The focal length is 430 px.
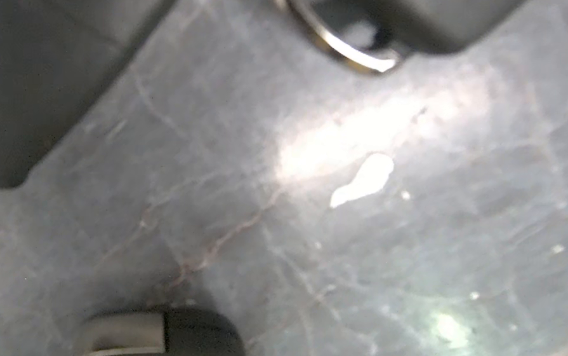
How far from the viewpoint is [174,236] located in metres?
0.076

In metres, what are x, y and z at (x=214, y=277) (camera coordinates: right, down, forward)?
(-0.014, 0.018, 0.082)

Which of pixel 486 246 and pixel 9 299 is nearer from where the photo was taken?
pixel 9 299

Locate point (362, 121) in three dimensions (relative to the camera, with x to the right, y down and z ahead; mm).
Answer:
(12, -9, 76)

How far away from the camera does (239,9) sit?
0.205 ft

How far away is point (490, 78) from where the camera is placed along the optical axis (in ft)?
0.259

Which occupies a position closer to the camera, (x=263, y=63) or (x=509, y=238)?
(x=263, y=63)

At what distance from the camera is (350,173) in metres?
0.080

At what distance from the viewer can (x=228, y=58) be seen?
0.213ft

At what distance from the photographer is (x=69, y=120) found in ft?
0.157

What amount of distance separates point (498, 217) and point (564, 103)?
21mm

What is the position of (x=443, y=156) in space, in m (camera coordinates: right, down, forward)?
(0.025, -0.004, 0.083)

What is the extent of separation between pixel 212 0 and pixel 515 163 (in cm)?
5.9

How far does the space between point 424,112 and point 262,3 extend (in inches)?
1.27

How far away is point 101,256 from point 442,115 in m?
0.063

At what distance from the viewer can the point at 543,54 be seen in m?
0.080

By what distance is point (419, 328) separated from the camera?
0.100m

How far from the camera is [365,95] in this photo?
0.074m

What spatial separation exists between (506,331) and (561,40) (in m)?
0.056

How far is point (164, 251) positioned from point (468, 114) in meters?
0.055
